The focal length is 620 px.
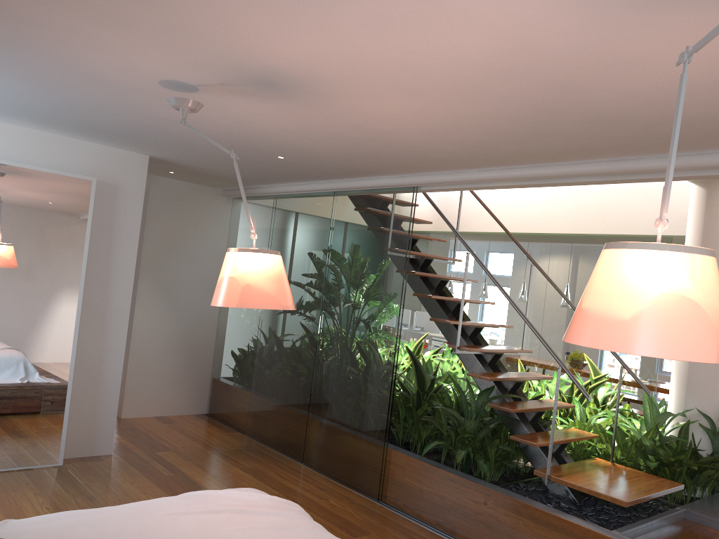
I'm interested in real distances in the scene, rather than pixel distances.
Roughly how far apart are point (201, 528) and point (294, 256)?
3.41 meters

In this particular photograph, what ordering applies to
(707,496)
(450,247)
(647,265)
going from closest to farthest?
(647,265) < (707,496) < (450,247)

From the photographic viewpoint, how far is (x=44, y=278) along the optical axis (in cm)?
434

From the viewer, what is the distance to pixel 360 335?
4.77m

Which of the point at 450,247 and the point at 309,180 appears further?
the point at 450,247

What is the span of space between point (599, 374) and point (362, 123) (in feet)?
11.4

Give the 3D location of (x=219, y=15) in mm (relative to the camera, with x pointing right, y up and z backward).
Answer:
(-450, 816, -2001)

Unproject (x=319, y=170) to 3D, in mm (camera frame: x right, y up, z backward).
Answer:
(-303, 741, -4678)

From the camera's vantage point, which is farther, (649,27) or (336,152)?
(336,152)

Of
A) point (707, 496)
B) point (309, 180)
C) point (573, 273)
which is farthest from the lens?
point (573, 273)

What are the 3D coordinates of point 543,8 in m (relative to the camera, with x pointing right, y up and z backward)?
(0.50, 0.71, -1.70)

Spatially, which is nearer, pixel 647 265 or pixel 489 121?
pixel 647 265

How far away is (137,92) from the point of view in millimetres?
3059

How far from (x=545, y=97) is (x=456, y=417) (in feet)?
9.11

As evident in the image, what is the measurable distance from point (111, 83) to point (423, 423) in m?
3.18

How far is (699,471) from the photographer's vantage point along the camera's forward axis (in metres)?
4.21

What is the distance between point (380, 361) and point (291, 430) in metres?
1.25

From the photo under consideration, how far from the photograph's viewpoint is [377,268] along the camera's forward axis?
15.4ft

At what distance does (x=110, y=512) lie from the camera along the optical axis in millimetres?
2380

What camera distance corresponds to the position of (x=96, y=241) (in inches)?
184

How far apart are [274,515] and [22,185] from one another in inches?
119

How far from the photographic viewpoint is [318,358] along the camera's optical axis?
5127mm

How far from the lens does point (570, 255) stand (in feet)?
20.5
